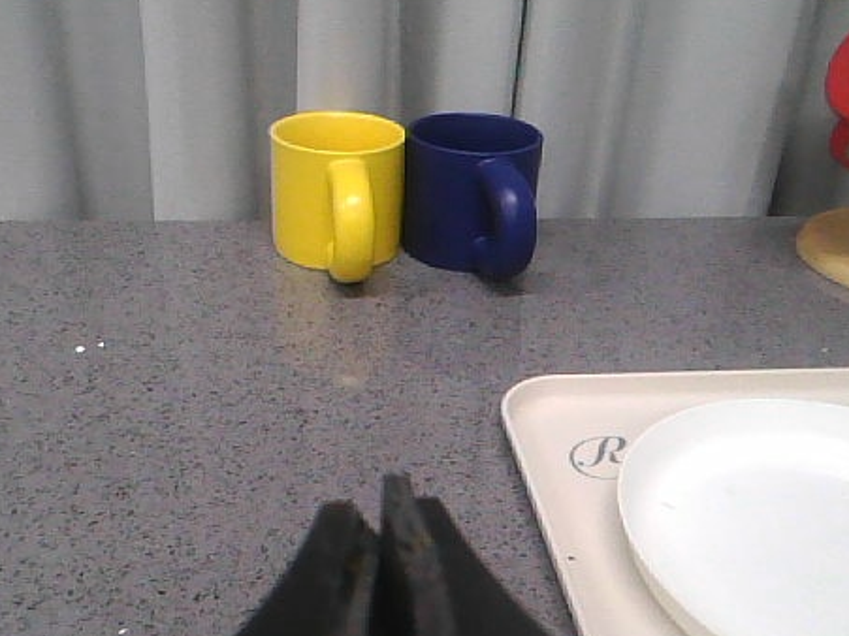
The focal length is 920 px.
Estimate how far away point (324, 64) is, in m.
0.619
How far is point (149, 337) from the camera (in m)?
0.521
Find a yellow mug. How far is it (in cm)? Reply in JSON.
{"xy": [334, 159], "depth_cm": 55.8}
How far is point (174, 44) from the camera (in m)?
0.605
